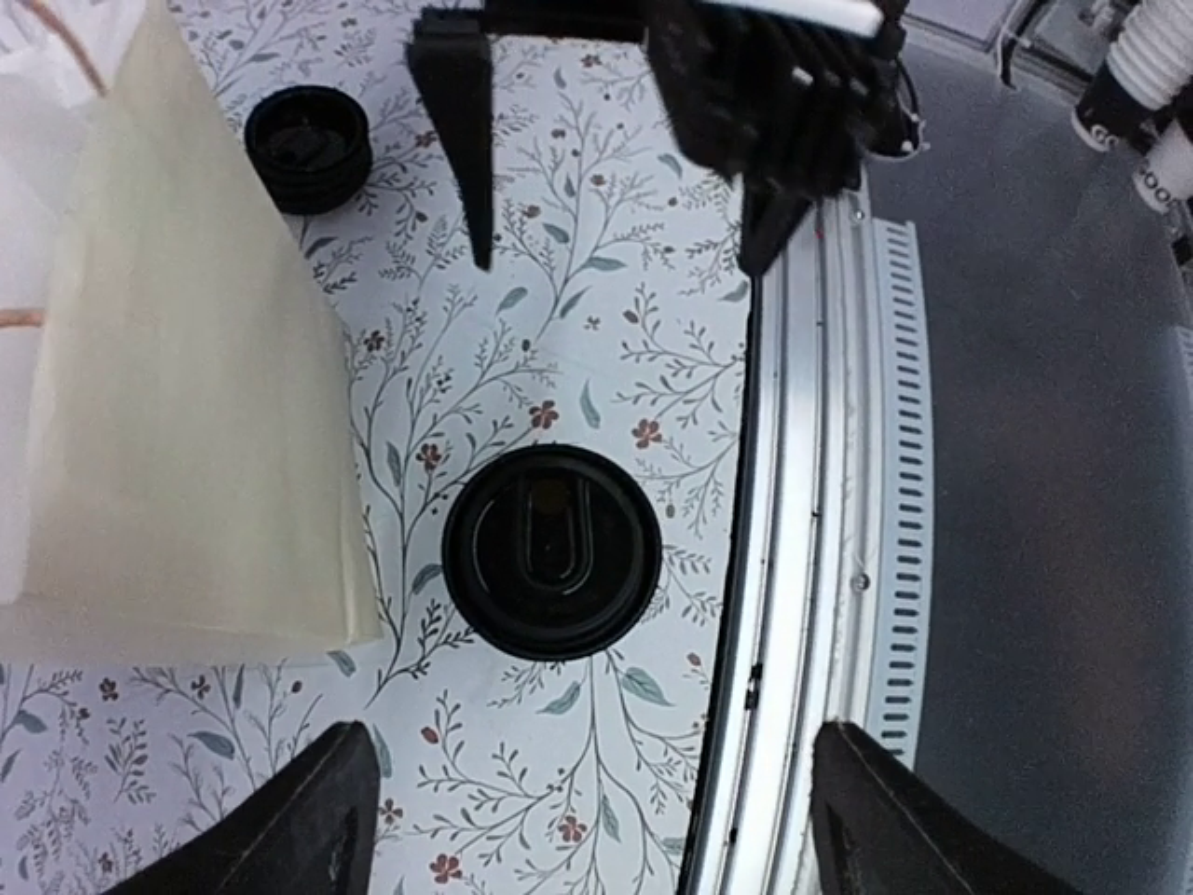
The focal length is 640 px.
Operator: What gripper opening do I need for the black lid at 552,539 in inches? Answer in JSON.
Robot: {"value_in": 3.4}
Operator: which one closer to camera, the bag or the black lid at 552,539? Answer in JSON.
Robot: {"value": "bag"}
